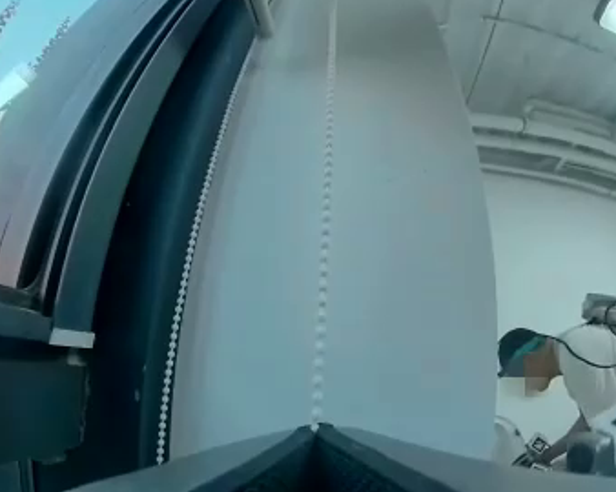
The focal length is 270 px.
The z-distance from the camera to the spot at pixel (359, 230) is 196 millimetres.
Along the camera's viewing axis, the spot at pixel (396, 489) is 55 millimetres out.
As far as I can tell, the spot at pixel (219, 172) is 239 millimetres from the camera.
Along the camera's viewing axis, the spot at pixel (480, 68) is 1492 millimetres out.
The spot at pixel (208, 124) lies at roughly 229 millimetres from the camera.
The spot at pixel (492, 197) is at a depth of 1801 millimetres.
From the viewpoint of this photo, the spot at pixel (451, 460) is 62 millimetres away.
